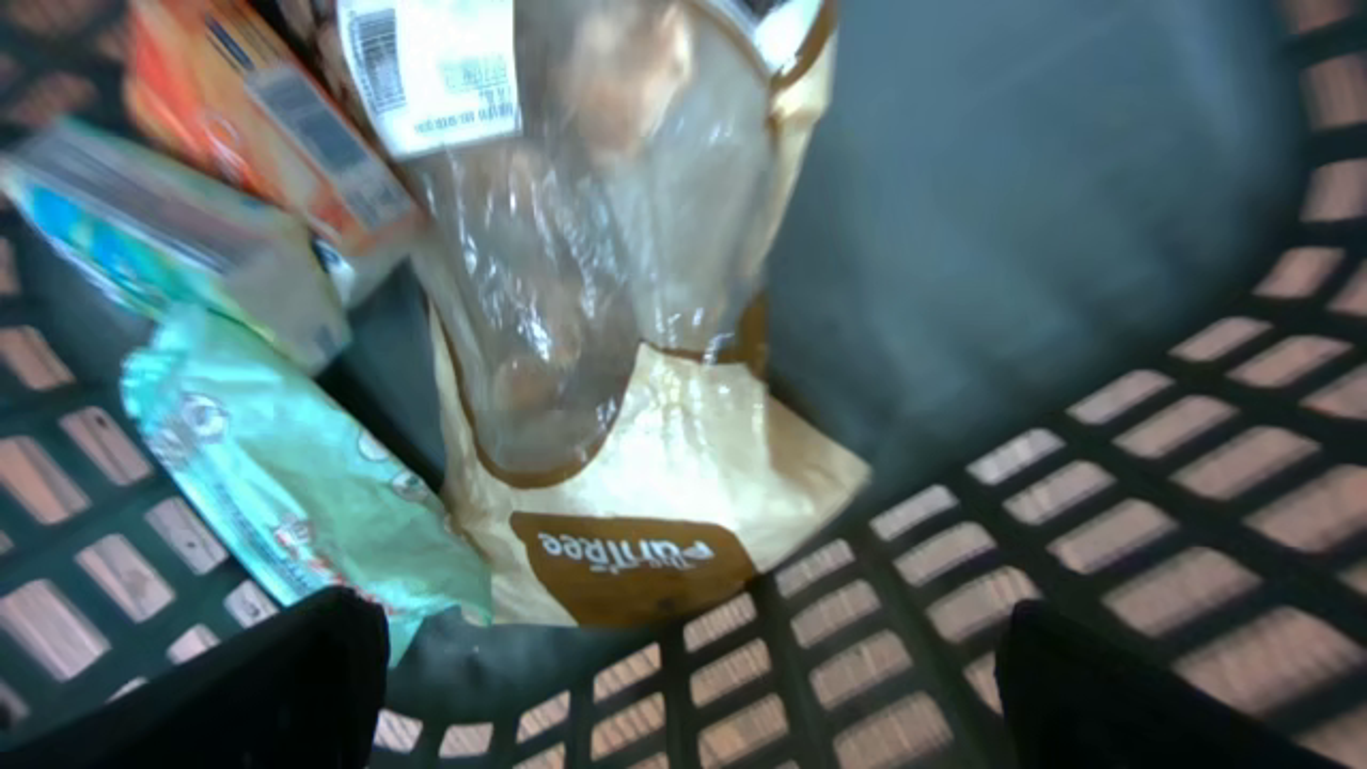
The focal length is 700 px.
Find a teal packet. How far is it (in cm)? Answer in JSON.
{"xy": [280, 458], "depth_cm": 18.9}
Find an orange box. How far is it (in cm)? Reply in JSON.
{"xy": [225, 92], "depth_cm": 16.7}
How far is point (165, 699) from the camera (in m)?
0.063
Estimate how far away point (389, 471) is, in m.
0.211
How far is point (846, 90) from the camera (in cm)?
21.2
